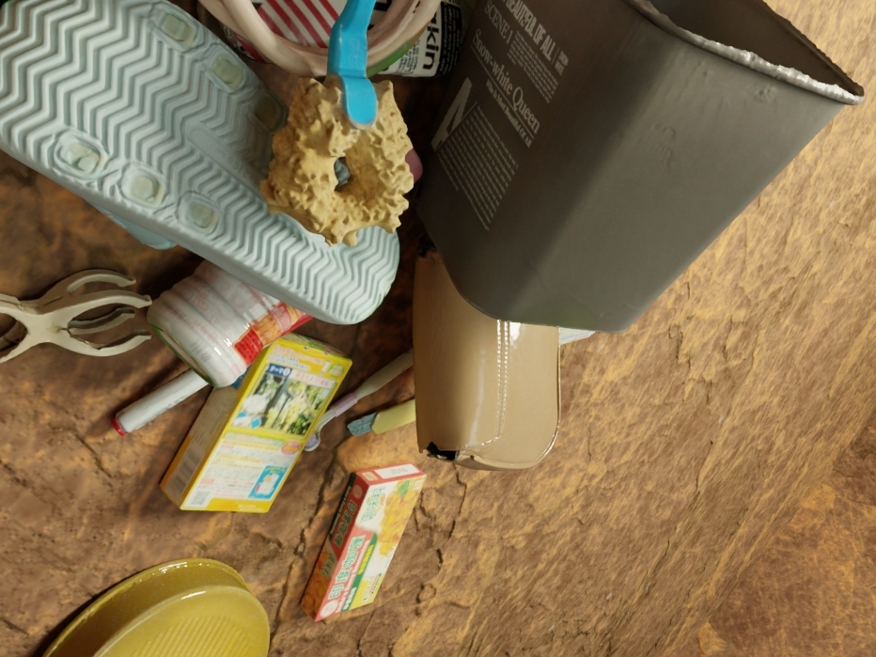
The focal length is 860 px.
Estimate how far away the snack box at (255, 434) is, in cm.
62.8
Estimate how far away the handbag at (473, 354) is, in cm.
69.4
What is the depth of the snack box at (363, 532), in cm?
81.8
